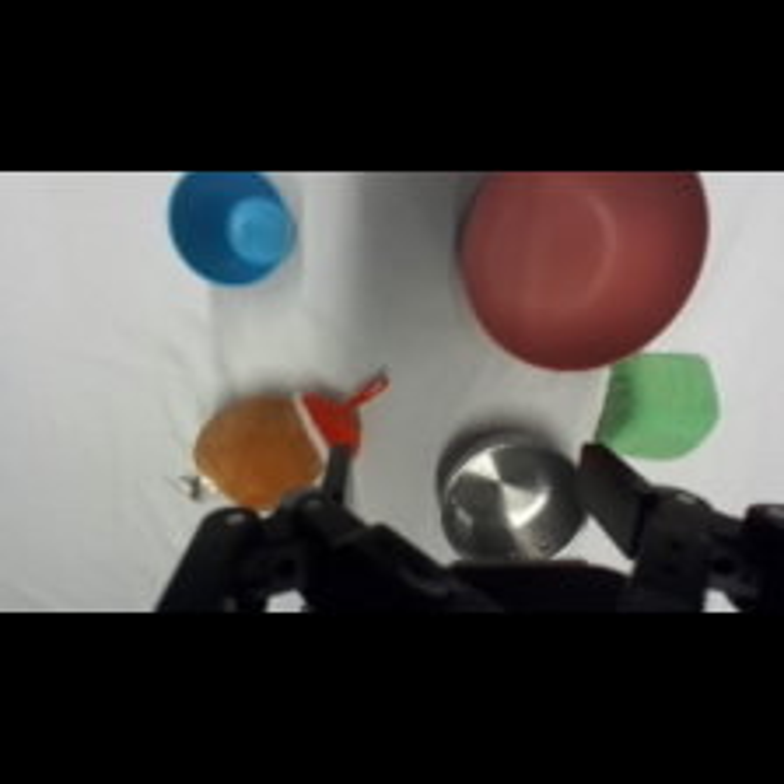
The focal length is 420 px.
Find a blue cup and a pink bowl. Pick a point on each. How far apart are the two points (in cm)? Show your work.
Blue cup: at (232, 225), depth ≈ 35.0 cm
Pink bowl: at (582, 264), depth ≈ 36.4 cm
Gap in the image plane ≈ 29.7 cm
Depth gap = 36.4 - 35.0 = 1.4 cm
Total distance = √(gap in the image plane² + depth gap²) = √(29.7² + 1.4²) = 29.7 cm
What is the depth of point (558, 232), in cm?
35.7
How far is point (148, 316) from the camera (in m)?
0.374
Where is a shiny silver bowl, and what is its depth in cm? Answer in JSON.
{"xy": [509, 498], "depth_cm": 41.6}
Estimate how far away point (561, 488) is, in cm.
40.0
